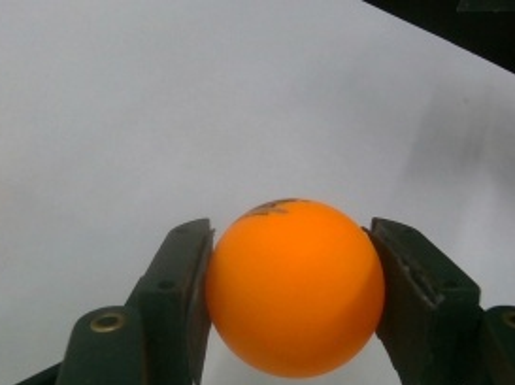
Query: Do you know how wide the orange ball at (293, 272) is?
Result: 34 millimetres
